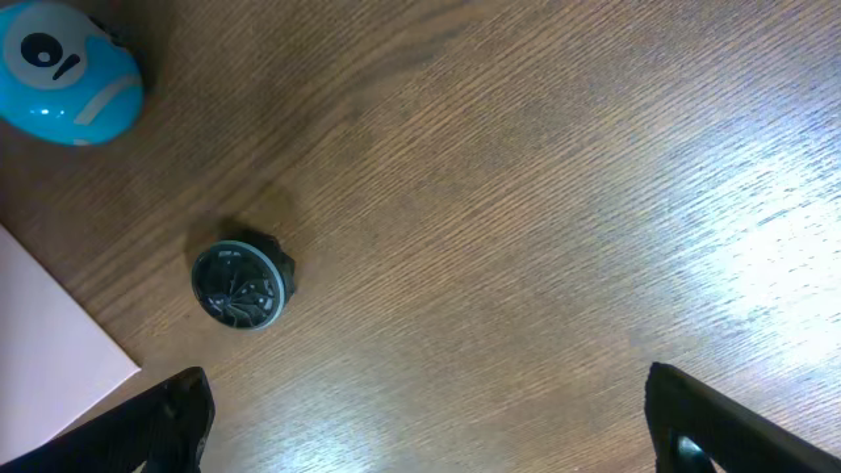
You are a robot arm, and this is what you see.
Query: Relative move from jaws to the blue ball? Answer in cm.
Result: 14 cm left, 6 cm up, 11 cm forward
